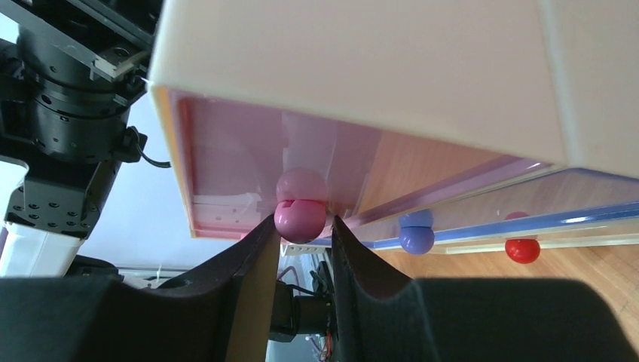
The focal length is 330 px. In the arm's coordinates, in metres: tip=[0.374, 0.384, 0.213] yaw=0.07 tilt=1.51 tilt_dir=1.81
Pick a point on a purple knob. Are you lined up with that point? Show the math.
Purple knob: pixel (416, 237)
Where the gripper would land, going straight down: (303, 221)
Gap right in the image ~ -0.005 m, after correcting for the viewing angle (in raw pixels, the point is right of the landing spot)
Gap up in the image ~ 0.003 m
Image right, in the arm's axes = (cos(yaw), sin(yaw)) = (cos(0.07), sin(0.07)) = (0.998, 0.070)
Image up, in the arm's axes = (-sin(yaw), cos(yaw)) = (-0.070, 0.998)
Move = gap right * image right + gap up * image up = -0.005 * (0.998, 0.070) + 0.003 * (-0.070, 0.998) = (-0.005, 0.003) m
Target = tip + move = (0.374, 0.384) + (-0.005, 0.003) = (0.369, 0.387) m
Length of the move = sqrt((-0.005)**2 + 0.003**2) = 0.006 m
Lined up (within 0.02 m)? 0.006 < 0.02, so yes
